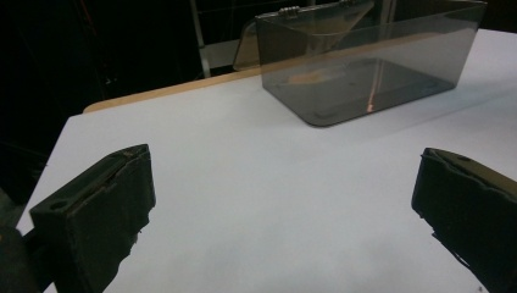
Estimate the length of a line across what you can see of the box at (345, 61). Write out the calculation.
Actual size ≈ 25.6 cm
Endpoints: (261, 72), (470, 47)
Size in the image = sqrt((470 - 261)^2 + (72 - 47)^2) = 210 px
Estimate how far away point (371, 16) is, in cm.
43.1
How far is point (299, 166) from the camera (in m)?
0.242
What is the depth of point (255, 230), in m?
0.189
